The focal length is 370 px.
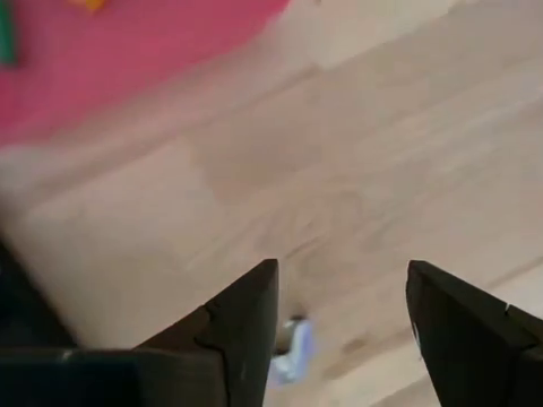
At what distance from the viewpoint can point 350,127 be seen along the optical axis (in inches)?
9.03

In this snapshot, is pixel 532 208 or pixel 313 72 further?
pixel 532 208

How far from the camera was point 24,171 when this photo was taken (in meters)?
0.221

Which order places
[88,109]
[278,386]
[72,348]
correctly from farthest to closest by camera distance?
[278,386]
[72,348]
[88,109]

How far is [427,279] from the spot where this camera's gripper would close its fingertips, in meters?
0.028

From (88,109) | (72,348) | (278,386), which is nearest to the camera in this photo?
(88,109)

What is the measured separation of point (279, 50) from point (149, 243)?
14.2 centimetres

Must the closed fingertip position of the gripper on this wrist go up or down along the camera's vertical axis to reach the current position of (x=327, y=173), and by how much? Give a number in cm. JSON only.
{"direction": "up", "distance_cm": 3.9}

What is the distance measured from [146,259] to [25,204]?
0.243 feet

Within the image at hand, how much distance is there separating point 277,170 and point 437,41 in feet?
0.425

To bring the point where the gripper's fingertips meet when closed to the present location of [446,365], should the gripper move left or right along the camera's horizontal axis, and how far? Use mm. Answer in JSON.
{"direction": "right", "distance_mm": 18}

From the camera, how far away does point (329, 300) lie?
0.253m

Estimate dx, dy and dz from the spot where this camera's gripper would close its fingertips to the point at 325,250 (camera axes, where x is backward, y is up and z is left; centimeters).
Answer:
(-13.7, -1.2, -1.6)

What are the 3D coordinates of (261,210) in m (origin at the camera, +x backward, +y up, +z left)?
(-0.236, -0.005, 0.006)

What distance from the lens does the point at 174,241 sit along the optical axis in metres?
0.236

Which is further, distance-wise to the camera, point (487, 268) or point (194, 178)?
point (487, 268)

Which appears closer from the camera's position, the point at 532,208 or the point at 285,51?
the point at 285,51

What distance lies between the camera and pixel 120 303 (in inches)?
9.51

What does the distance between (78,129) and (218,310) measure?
0.186m

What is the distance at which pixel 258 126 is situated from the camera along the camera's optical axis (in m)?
0.225

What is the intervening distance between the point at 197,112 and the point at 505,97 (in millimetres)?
201

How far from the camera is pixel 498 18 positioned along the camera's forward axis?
0.726ft

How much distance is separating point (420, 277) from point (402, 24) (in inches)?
7.34

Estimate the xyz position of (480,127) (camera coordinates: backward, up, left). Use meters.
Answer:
(-0.235, 0.052, -0.141)

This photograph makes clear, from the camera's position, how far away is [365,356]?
26.5 cm

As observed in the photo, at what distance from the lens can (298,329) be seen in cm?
25.0

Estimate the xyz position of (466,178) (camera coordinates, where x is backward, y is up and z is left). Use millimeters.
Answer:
(-242, 18, -135)
